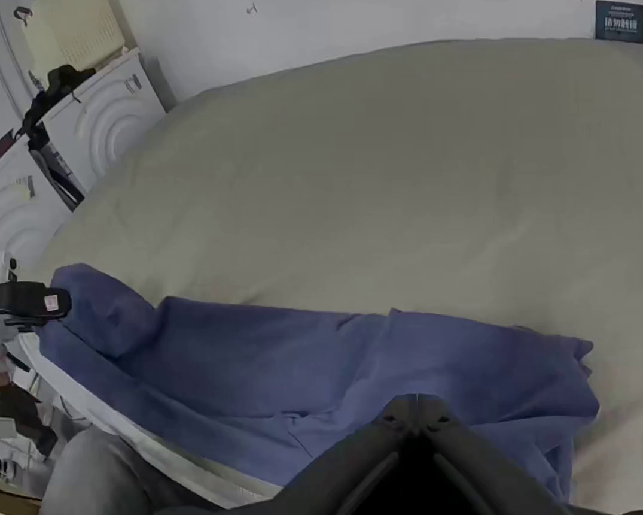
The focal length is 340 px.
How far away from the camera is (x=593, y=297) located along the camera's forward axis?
0.784ft

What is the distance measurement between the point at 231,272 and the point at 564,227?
1.358 feet

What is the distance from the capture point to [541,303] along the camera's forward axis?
0.856ft

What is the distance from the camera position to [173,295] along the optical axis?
0.478m

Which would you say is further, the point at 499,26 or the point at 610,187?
the point at 499,26

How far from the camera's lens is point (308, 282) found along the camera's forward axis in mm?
391

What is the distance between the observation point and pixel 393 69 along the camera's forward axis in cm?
79.4

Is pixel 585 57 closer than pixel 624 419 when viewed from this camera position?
No

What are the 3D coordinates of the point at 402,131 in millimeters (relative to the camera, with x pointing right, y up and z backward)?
(128, 212, -534)

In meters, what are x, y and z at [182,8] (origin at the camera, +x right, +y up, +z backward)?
(-0.688, 1.031, -1.169)

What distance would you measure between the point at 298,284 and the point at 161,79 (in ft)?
5.481

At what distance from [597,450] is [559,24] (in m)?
1.173

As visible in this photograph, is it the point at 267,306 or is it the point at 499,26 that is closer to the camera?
the point at 267,306

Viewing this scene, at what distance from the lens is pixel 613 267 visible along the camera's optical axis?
0.800 ft

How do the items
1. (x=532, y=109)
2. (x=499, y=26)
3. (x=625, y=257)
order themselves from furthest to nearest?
(x=499, y=26), (x=532, y=109), (x=625, y=257)

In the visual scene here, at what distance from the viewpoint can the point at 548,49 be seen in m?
0.640

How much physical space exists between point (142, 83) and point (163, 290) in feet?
4.387

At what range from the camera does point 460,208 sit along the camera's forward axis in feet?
1.223

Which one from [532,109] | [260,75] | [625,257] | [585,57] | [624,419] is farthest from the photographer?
[260,75]

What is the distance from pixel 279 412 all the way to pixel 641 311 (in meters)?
0.343

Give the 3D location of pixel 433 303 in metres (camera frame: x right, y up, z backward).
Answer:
(0.106, -0.045, -0.311)

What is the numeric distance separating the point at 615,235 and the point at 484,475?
0.347 m

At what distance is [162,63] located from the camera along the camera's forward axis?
1436 millimetres
